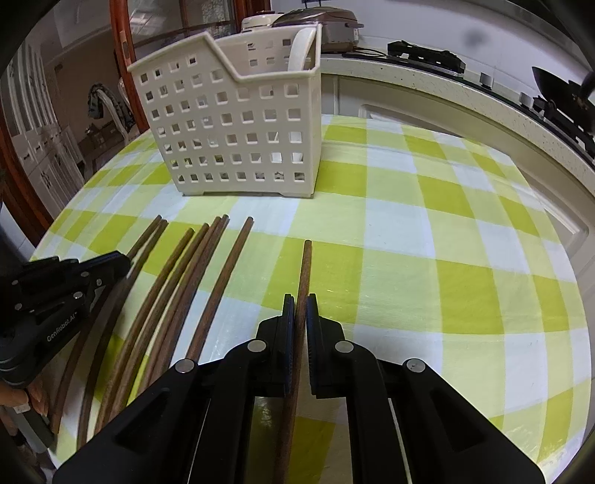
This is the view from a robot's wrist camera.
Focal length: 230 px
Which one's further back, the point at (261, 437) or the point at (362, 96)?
The point at (362, 96)

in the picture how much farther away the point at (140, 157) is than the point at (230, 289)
About 17.4 cm

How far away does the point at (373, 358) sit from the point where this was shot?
About 7.1 cm

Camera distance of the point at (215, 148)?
About 16.6 cm

